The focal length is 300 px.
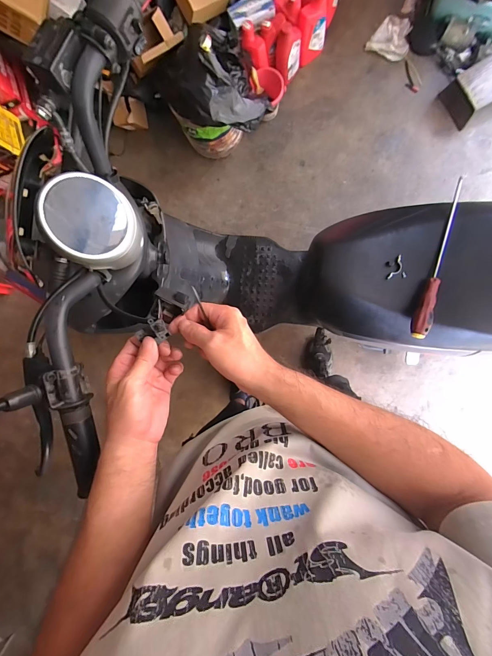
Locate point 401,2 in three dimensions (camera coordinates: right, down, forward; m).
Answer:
(0.731, -1.525, 1.413)

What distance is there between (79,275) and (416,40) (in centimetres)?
192.3

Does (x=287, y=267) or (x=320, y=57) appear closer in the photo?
(x=287, y=267)

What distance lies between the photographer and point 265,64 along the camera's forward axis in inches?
50.58

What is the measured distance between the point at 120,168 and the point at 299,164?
0.900 metres

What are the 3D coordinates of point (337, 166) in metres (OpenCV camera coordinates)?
(0.438, -0.772, 1.435)

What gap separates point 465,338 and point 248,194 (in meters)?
1.178

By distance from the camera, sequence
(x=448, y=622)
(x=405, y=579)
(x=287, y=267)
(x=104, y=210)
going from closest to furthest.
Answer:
(x=448, y=622) < (x=405, y=579) < (x=104, y=210) < (x=287, y=267)

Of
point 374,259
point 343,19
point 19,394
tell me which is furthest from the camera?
point 343,19

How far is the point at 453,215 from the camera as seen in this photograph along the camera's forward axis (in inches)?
23.08

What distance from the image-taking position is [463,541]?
9.42 inches

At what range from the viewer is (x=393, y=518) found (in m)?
0.282

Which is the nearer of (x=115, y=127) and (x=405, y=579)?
(x=405, y=579)

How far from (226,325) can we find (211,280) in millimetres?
794

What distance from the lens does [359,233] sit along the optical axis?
0.622m

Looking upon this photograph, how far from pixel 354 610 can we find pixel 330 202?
1511mm

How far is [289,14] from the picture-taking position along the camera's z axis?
4.040ft

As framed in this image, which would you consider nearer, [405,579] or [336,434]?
[405,579]

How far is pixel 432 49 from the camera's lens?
1.397 meters

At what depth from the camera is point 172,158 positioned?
1.510 m

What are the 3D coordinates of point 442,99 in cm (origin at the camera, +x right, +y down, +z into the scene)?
(91.1, -105.5, 139.1)

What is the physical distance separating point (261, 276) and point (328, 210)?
0.577 meters

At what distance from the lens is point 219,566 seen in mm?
227
